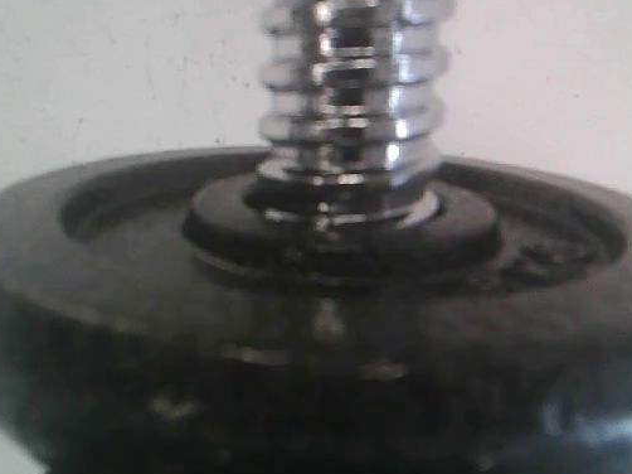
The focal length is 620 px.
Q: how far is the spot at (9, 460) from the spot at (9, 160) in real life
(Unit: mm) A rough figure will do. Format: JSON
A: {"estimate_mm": 71}
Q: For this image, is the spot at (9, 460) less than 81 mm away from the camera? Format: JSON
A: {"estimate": false}
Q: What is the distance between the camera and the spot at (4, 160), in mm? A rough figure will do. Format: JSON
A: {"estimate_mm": 143}
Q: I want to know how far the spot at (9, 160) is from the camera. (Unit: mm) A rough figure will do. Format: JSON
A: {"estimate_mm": 144}
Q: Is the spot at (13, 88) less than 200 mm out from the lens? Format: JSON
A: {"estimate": true}
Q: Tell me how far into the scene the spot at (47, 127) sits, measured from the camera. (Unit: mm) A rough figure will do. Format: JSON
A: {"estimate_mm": 145}
